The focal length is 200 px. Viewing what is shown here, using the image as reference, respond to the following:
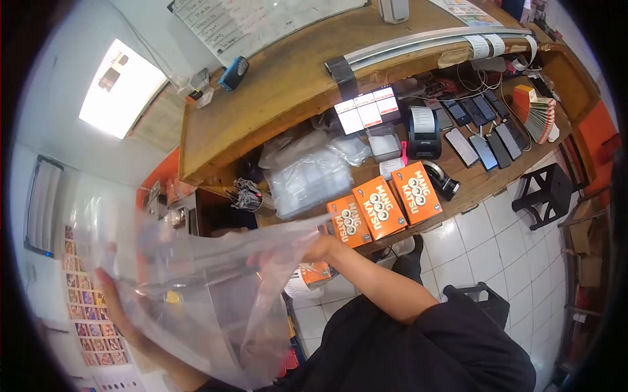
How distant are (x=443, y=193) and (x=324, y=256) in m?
0.49

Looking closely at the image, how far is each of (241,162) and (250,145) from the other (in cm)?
36.3

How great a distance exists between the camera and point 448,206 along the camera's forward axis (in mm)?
603

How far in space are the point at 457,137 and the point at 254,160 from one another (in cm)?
87.3

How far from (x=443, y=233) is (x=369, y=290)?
1.18 meters

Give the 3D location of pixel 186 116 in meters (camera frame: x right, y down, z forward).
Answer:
(-0.506, -0.304, 0.601)

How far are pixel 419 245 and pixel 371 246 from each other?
785 millimetres

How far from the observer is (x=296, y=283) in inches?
21.77

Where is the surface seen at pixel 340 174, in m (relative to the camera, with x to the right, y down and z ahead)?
(0.082, -0.085, 0.770)

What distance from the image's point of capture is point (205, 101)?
1.826 feet

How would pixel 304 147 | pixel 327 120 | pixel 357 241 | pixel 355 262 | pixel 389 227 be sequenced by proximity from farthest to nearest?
pixel 304 147 → pixel 327 120 → pixel 357 241 → pixel 389 227 → pixel 355 262

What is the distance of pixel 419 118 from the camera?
615 millimetres

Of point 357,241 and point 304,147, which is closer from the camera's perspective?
point 357,241

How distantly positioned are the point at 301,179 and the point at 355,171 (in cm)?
22.2

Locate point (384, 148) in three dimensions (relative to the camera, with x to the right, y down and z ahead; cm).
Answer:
(24.6, -18.0, 71.7)

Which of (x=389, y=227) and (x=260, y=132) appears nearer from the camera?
(x=260, y=132)

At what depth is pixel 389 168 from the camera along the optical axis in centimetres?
66.1

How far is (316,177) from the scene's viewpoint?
0.80 metres

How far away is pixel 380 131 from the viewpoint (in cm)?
72.1

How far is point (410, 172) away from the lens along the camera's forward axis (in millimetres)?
575

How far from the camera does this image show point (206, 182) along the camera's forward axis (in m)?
0.63

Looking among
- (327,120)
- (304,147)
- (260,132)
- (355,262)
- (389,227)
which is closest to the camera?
(355,262)

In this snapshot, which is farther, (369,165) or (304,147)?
(304,147)
